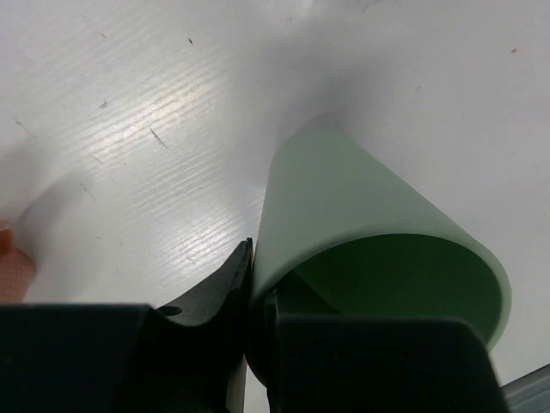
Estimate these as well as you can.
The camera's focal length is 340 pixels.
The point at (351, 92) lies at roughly 9.2 inches from the camera.
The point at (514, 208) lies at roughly 10.9 inches from the camera.
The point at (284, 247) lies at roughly 3.9 inches from the camera.
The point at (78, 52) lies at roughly 8.2 inches from the camera.
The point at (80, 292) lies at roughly 10.3 inches from the camera.
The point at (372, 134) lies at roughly 9.6 inches from the camera.
